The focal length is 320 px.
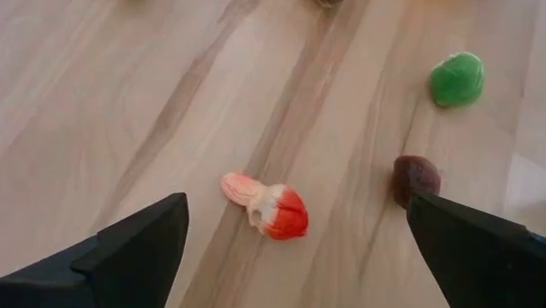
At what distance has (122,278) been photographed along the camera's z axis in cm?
6.8

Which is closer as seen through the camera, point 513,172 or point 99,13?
point 99,13

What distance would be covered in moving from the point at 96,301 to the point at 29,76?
0.415ft

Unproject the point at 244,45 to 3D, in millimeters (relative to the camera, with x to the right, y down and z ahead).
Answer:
(-15, -57, 171)

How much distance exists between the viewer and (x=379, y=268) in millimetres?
157

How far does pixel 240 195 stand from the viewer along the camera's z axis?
14.3cm

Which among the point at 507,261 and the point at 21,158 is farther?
the point at 21,158

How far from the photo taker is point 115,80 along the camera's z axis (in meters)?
0.149

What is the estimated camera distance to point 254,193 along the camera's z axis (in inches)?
5.55

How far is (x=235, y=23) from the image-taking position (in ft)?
0.568

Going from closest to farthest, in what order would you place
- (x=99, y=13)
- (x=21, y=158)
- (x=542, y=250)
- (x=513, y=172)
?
(x=542, y=250) < (x=21, y=158) < (x=99, y=13) < (x=513, y=172)

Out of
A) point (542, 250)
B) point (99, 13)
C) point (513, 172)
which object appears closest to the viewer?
point (542, 250)

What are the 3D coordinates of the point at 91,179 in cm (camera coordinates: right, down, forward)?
(-7.8, 1.1, 13.6)

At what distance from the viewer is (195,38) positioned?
0.165 meters

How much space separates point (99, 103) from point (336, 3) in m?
0.143

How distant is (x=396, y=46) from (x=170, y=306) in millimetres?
185

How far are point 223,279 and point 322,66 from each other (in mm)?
121

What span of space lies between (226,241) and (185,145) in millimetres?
47

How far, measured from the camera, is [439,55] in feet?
0.665

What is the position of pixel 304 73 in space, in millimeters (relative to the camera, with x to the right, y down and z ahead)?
(17, -43, 175)

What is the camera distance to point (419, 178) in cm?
15.3

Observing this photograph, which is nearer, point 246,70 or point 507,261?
point 507,261

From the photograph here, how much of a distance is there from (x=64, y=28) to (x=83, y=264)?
0.136m
